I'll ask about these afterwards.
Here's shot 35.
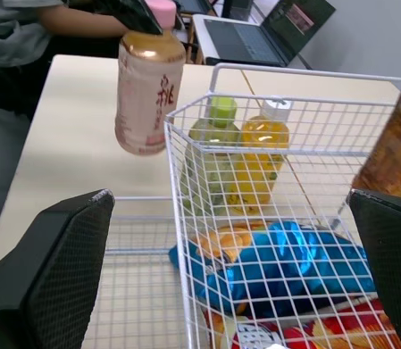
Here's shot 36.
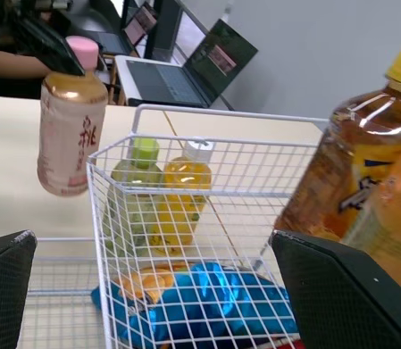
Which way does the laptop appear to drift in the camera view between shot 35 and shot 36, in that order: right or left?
Left

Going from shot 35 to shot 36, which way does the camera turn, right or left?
Right

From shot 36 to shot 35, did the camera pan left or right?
Left

